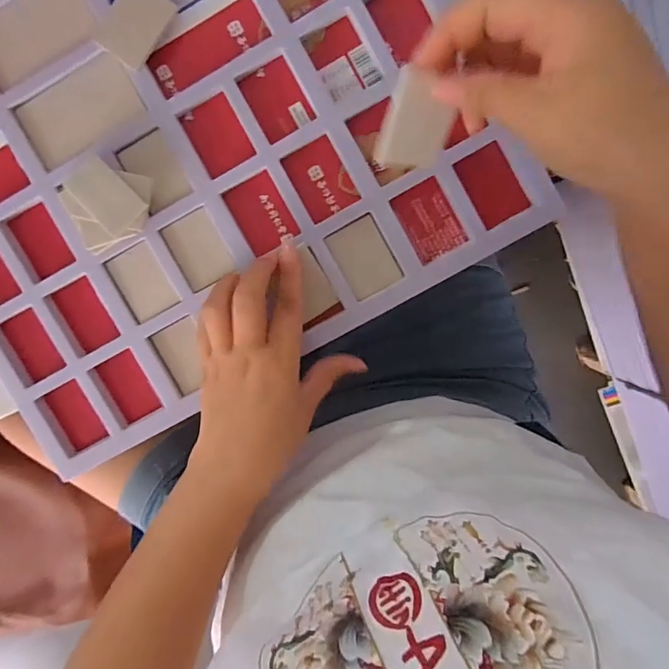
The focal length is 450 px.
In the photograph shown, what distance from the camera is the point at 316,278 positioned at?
335 millimetres

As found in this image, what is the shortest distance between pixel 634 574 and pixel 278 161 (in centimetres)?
28.4

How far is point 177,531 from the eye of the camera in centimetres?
29.5

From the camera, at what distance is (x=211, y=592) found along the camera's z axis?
313mm

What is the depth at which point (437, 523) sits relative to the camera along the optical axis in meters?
0.242

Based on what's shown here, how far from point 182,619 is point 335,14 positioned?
0.411m

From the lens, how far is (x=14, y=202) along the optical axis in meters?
0.298

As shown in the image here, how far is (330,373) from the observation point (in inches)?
13.12

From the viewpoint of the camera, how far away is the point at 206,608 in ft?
1.019

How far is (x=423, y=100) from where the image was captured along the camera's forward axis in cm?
23.0

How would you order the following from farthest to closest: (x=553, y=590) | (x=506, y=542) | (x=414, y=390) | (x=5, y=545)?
(x=5, y=545)
(x=414, y=390)
(x=506, y=542)
(x=553, y=590)

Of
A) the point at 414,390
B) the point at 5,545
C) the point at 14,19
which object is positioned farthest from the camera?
the point at 5,545

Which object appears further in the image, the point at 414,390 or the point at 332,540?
the point at 414,390

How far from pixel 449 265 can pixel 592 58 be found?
0.520 feet

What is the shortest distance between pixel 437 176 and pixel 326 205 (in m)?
0.082

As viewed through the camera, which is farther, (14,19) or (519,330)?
(519,330)

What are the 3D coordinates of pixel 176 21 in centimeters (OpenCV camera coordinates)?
(-11.2, -22.1, 27.5)

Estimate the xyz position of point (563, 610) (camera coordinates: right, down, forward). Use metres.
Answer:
(0.081, 0.097, 0.191)

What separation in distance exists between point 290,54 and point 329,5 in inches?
1.72

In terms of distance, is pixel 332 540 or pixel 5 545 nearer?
pixel 332 540

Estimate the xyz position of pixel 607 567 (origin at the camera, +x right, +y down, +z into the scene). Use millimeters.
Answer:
(106, 89, 207)

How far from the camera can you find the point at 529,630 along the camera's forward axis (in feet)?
0.618

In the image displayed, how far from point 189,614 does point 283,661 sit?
0.371ft
